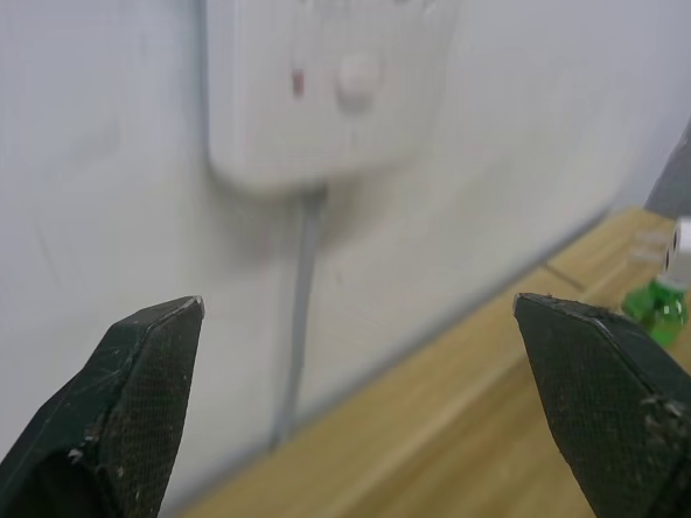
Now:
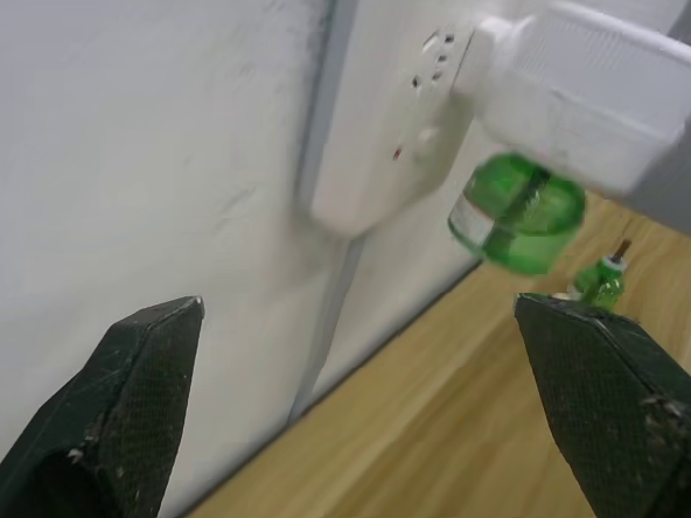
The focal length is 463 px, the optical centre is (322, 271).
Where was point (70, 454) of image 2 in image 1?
on the gripper
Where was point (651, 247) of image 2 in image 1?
out of view
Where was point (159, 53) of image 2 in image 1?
out of view
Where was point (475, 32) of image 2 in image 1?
out of view
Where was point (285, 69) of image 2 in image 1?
out of view
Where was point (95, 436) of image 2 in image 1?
on the gripper
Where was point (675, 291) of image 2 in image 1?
out of view
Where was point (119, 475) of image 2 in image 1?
on the gripper
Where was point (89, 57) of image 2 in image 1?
out of view
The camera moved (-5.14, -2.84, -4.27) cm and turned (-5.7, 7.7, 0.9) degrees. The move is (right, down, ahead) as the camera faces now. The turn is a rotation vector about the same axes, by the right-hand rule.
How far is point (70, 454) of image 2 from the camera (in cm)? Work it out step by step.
Same point in image 1: it moves with the camera, so can't triangulate
Estimated depth ≈ 5.7 cm
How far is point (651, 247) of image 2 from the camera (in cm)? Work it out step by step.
Same point in image 1: out of view, so can't triangulate
Estimated depth ≈ 52.6 cm
